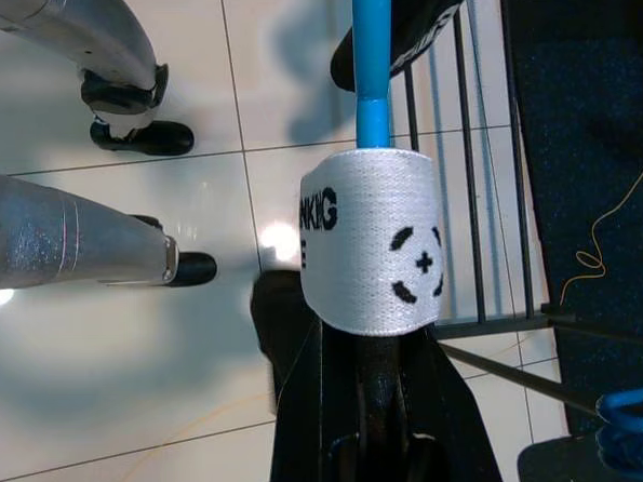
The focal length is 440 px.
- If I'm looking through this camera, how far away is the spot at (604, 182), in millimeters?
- Approx. 1034 millimeters
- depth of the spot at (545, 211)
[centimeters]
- Approx. 100.9 centimeters
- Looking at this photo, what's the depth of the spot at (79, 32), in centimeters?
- Approx. 35.0 centimeters
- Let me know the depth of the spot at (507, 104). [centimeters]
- Approx. 82.2 centimeters
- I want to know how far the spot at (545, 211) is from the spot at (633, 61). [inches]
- Approx. 16.2 inches
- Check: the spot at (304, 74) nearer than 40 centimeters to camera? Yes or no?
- No
